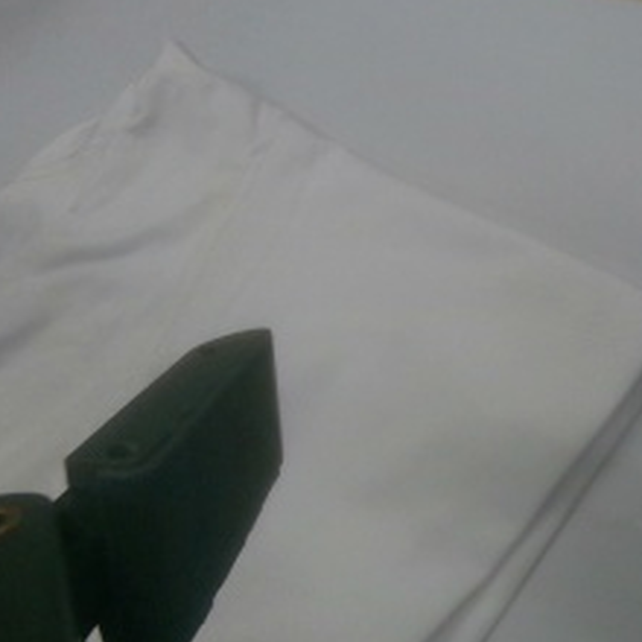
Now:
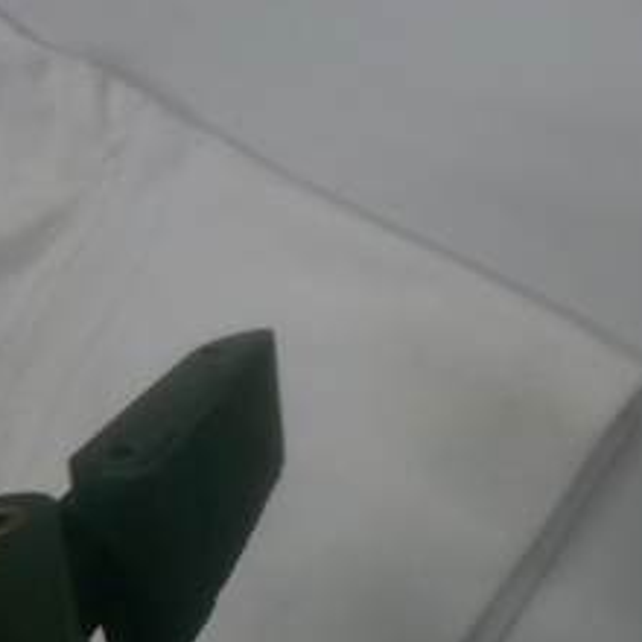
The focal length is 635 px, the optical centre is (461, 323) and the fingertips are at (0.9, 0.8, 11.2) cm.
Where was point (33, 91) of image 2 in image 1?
[203, 107]
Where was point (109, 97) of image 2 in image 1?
[258, 113]
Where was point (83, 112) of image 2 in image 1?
[238, 122]
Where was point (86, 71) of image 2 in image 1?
[242, 93]
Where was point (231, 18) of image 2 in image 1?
[352, 61]
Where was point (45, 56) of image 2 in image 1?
[213, 82]
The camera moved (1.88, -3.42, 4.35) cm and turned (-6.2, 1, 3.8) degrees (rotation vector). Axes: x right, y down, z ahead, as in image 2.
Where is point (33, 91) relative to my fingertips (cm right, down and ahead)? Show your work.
Same point in image 1: (203, 107)
Lens distortion: small
Without the rotation = (203, 107) rotated by (6.2, -1, -3.8) degrees = (162, 44)
Disparity in x = 162 − 33 = 129 px
Pixels from centre = 162 − 461 = -299 px
Depth = (focal length × move right − pixels from centre × move ahead) ÷ disparity = (635 × 1.88 − (-299) × 4.35) ÷ 129 = (1193.8 − (-1300.65)) ÷ 129 = 2494.45 ÷ 129 = 19.3 cm
Right of the camera ≈ -13.2 cm
Down from the camera ≈ -7.1 cm
From the fingertips = (right, down, depth) − fingertips = (-13.2, -7.1, 19.3) − (0.9, 0.8, 11.2) = (-14.1, -7.9, 8.1) cm
Between the fingers? no
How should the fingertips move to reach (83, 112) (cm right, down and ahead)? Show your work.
Same point in image 1: (238, 122)
Lens distortion: small
Without the rotation = (238, 122) rotated by (6.2, -1, -3.8) degrees = (200, 58)
Disparity in x = 200 − 83 = 117 px
Pixels from centre = 200 − 461 = -261 px
Depth = (focal length × move right − pixels from centre × move ahead) ÷ disparity = (635 × 1.88 − (-261) × 4.35) ÷ 117 = (1193.8 − (-1135.35)) ÷ 117 = 2329.15 ÷ 117 = 19.9 cm
Right of the camera ≈ -12.0 cm
Down from the camera ≈ -6.7 cm
From the fingertips = (right, down, depth) − fingertips = (-12.0, -6.7, 19.9) − (0.9, 0.8, 11.2) = (-12.9, -7.5, 8.7) cm
Between the fingers? no
